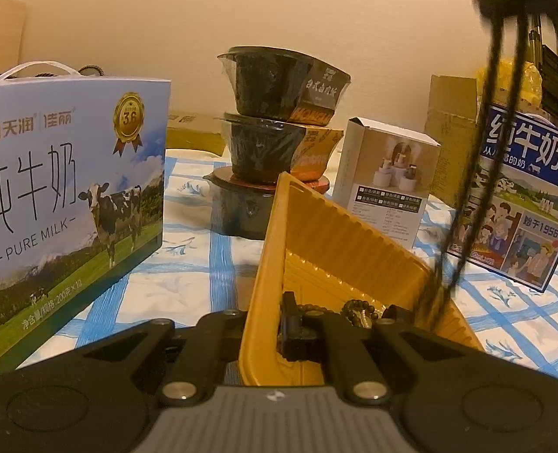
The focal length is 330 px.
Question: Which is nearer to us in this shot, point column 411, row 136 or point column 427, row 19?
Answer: Point column 411, row 136

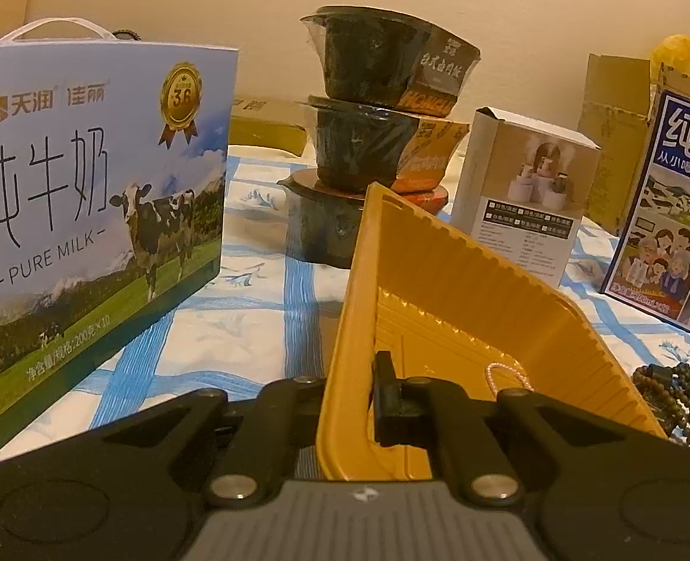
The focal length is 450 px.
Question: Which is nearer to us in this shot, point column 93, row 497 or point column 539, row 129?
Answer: Point column 93, row 497

